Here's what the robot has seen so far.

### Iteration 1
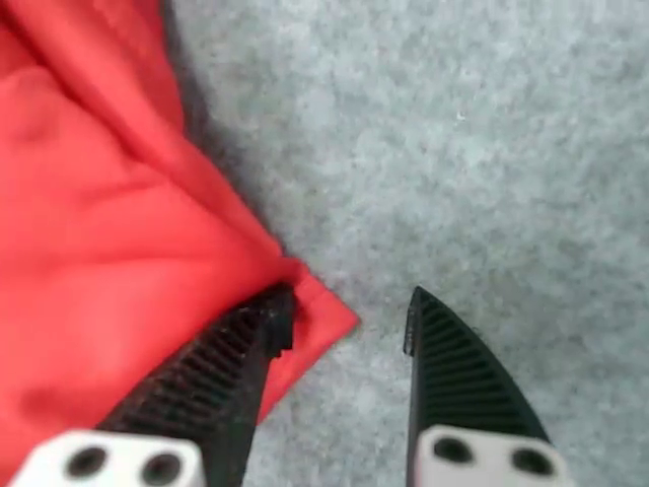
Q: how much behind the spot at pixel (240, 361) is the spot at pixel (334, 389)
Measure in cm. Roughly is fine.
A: 3 cm

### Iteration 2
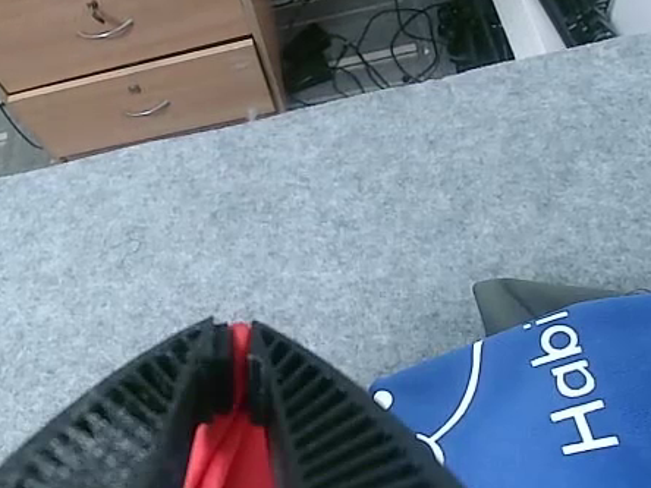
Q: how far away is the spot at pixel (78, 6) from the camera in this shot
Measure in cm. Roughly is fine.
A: 104 cm
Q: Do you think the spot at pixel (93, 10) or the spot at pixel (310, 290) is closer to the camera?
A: The spot at pixel (310, 290)
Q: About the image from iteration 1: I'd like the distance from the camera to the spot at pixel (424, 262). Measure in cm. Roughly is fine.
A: 12 cm
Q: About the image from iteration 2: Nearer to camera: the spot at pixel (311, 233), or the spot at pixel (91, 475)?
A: The spot at pixel (91, 475)
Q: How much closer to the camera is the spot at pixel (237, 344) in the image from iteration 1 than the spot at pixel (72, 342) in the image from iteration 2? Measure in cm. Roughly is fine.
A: 28 cm
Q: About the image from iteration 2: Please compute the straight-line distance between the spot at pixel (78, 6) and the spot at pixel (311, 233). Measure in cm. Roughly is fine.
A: 85 cm
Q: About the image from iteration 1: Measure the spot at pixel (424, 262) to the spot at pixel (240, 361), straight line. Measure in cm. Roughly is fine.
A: 5 cm
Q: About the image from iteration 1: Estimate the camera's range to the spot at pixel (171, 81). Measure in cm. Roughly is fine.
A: 11 cm
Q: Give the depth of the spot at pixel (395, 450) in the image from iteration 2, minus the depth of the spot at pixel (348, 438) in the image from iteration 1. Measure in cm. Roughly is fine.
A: -4 cm
